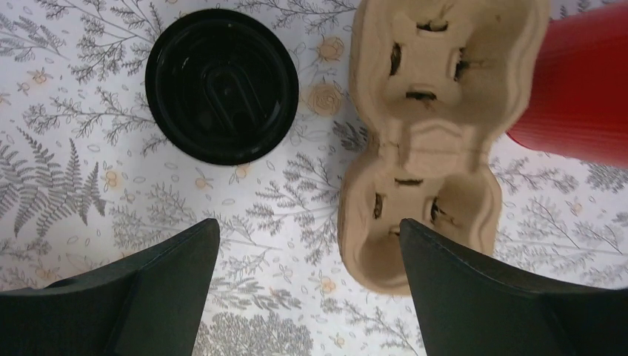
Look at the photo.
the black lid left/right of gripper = Left
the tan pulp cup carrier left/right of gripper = Right
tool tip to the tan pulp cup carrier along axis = 5 inches
